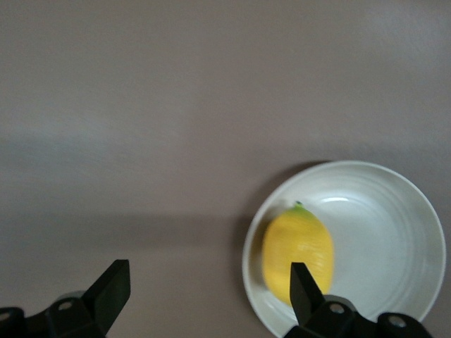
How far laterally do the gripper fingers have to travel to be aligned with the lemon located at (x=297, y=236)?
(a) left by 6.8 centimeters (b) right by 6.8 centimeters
b

